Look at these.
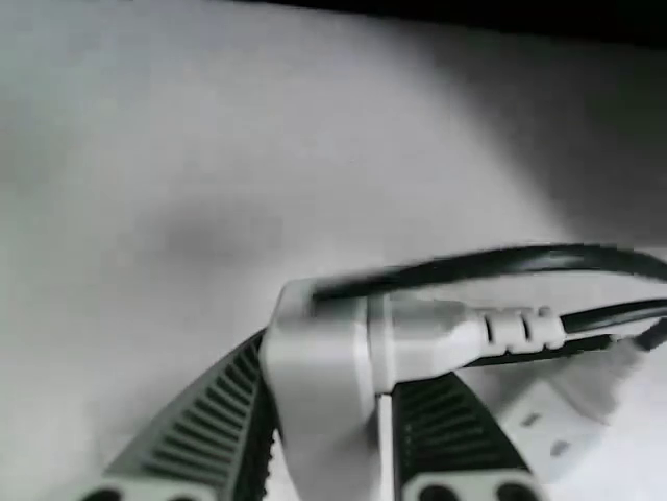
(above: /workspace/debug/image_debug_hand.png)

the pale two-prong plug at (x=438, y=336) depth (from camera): 0.10 m
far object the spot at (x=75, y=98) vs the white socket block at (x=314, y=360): the spot at (x=75, y=98)
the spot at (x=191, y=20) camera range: 0.26 m
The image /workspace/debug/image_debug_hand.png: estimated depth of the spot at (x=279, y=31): 0.26 m
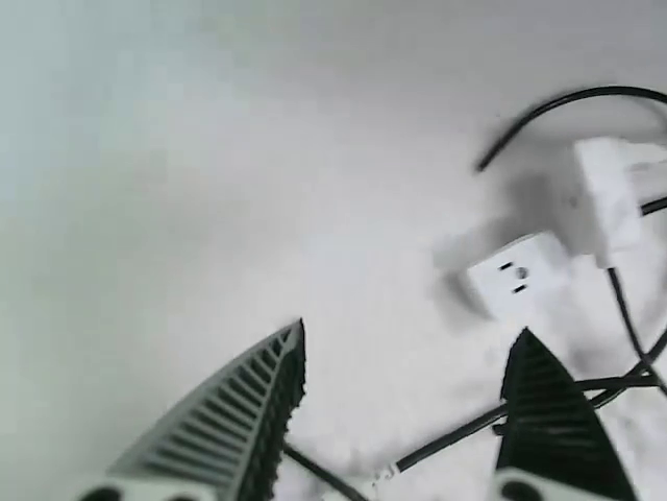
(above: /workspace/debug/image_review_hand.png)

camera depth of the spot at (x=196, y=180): 0.29 m
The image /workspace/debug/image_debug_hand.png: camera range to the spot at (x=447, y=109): 0.25 m
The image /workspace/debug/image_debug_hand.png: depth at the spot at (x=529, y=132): 0.25 m
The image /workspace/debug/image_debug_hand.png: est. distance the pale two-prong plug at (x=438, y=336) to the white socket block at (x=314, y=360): 0.03 m
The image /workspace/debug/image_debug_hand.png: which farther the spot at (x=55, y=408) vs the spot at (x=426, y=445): the spot at (x=55, y=408)
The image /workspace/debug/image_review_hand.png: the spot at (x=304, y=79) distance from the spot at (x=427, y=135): 0.08 m
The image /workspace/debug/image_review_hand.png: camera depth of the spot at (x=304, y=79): 0.29 m
